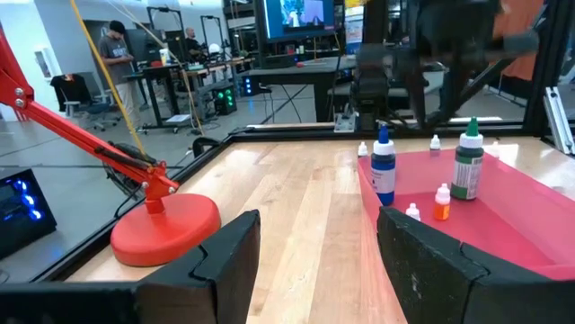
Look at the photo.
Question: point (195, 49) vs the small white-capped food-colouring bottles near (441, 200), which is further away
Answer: Of point (195, 49) and the small white-capped food-colouring bottles near (441, 200), the one with the larger depth is point (195, 49).

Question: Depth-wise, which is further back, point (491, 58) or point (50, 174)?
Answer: Looking at point (491, 58) and point (50, 174), the one further back is point (50, 174).

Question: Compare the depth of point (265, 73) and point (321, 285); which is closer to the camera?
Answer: Between point (265, 73) and point (321, 285), the one that comes first in depth is point (321, 285).

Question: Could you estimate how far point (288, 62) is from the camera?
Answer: From where the picture was taken, point (288, 62) is about 141.9 centimetres away.

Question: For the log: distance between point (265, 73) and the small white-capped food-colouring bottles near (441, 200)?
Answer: The distance of point (265, 73) from the small white-capped food-colouring bottles near (441, 200) is about 109.8 centimetres.

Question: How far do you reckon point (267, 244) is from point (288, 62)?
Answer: The distance of point (267, 244) from point (288, 62) is about 120.2 centimetres.

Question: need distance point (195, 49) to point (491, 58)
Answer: Straight-line distance, point (195, 49) to point (491, 58): 363.1 centimetres.

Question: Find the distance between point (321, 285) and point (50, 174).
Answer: A straight line from point (321, 285) to point (50, 174) would be 331.4 centimetres long.

